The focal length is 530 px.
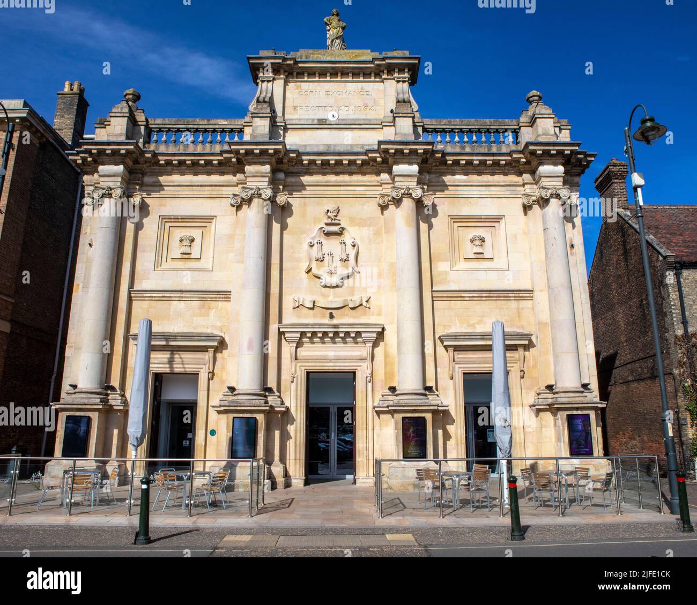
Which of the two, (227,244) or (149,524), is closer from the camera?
(149,524)

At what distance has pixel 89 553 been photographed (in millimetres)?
7941

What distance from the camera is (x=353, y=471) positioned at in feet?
57.6

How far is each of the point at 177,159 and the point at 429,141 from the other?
8.70 meters

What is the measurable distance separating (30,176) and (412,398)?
16987 mm

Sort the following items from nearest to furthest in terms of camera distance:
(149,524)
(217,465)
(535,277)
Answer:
(149,524) → (217,465) → (535,277)

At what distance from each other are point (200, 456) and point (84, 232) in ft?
28.3

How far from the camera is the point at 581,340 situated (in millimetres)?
17297

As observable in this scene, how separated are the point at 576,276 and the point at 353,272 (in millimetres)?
7441

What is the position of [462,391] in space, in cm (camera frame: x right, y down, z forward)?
(369, 288, 1716)

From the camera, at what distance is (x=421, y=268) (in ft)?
58.3

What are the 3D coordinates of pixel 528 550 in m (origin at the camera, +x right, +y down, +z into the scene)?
(2.79, 3.84, 8.23)

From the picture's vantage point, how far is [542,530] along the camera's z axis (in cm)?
987

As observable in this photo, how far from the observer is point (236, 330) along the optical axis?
17.2 meters

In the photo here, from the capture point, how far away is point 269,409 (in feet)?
53.3

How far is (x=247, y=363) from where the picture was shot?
16.4m

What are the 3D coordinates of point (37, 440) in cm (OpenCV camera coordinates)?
(-1246, 552, 2133)

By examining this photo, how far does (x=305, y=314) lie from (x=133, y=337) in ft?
18.7

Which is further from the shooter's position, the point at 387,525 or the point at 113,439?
the point at 113,439

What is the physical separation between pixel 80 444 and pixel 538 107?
60.4 ft

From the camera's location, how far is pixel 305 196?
61.3 feet

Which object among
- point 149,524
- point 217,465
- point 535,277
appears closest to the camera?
point 149,524

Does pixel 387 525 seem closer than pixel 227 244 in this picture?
Yes
